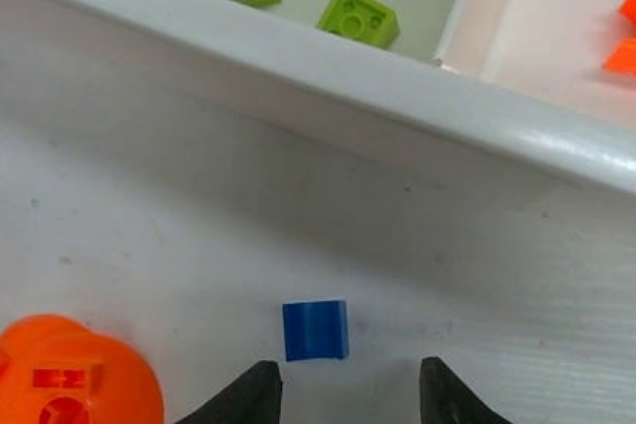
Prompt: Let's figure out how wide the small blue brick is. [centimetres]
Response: 1.7 cm

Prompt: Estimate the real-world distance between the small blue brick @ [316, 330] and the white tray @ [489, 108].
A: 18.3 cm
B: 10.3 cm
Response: B: 10.3 cm

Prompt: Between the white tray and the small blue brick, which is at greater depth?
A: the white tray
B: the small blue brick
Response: B: the small blue brick

